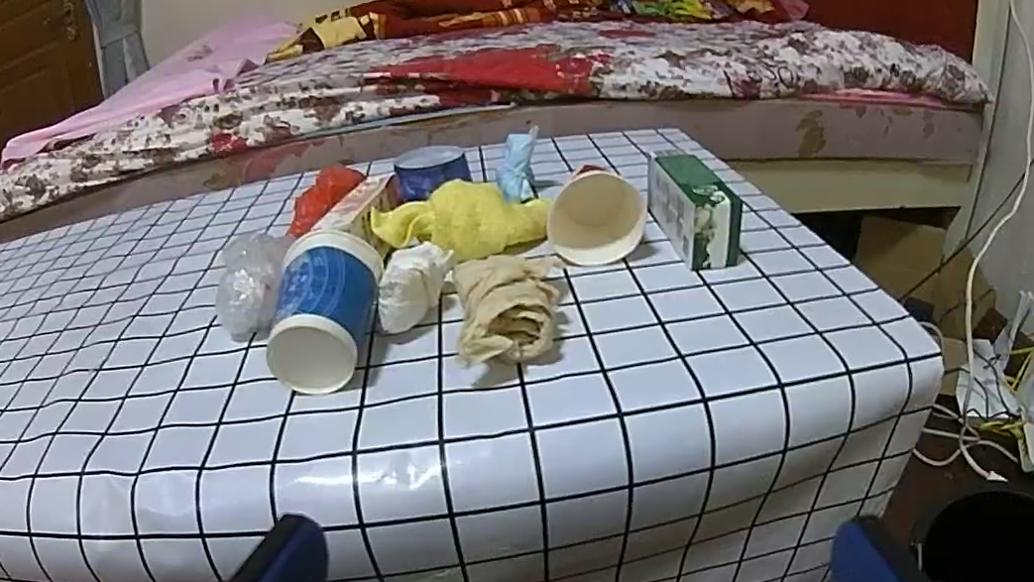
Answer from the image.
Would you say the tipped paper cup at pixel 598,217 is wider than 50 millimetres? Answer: Yes
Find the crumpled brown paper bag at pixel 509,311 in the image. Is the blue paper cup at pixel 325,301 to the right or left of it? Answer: Left
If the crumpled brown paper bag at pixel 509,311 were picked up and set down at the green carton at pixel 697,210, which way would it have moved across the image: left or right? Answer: Right
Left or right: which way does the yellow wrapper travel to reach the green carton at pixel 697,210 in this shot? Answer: Right
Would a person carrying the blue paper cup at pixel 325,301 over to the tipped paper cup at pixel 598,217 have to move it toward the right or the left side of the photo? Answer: Right
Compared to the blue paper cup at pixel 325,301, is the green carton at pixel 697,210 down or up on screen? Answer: Up
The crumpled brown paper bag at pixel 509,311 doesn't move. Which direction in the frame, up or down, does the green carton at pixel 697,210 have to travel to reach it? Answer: Down
